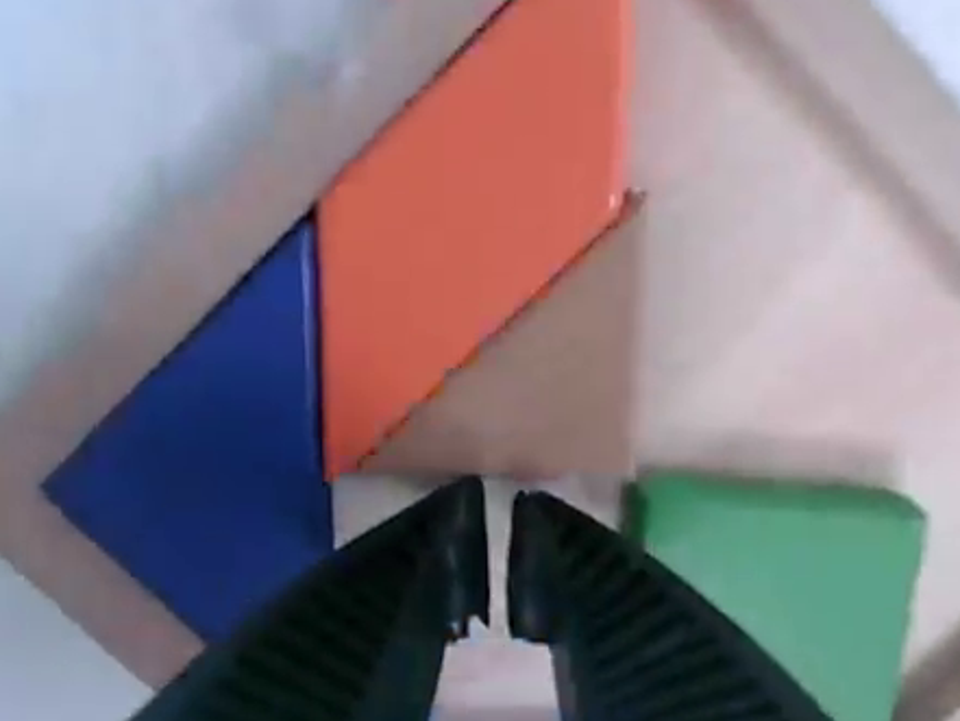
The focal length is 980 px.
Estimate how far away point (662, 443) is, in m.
0.126
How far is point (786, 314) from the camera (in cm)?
12.2
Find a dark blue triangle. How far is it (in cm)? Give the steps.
Position in the image: (212, 467)
Endpoints: (171, 352), (332, 512)
Span in pixels = √((332 - 171)² + (512 - 352)²) = 227 px
Actual span ≈ 2.8 cm
Depth = focal length · actual span / span in pixels = 980 · 2.8 / 227 = 12.1 cm
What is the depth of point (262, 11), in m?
0.112
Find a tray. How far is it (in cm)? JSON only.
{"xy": [950, 162], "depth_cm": 11.6}
